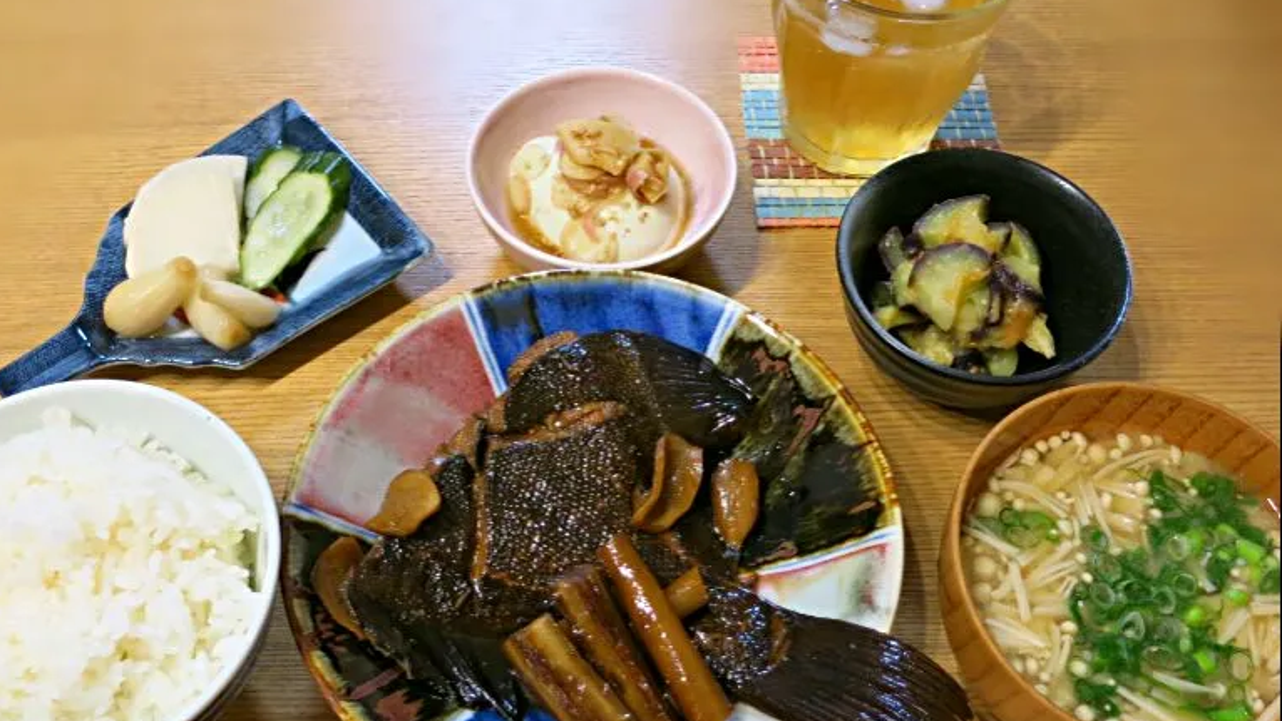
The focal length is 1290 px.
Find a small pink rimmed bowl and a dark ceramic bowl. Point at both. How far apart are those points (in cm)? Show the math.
Small pink rimmed bowl: at (596, 101), depth ≈ 51.5 cm
Dark ceramic bowl: at (1056, 236), depth ≈ 44.1 cm
Gap in the image plane ≈ 17.0 cm
Depth gap = 51.5 - 44.1 = 7.4 cm
Distance = √(gap in the image plane² + depth gap²) = √(17.0² + 7.4²) = 18.5 cm
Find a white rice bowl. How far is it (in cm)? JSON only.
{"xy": [77, 594], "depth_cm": 37.6}
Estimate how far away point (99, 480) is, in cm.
38.8
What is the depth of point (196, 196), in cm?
49.4
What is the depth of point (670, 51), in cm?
57.2
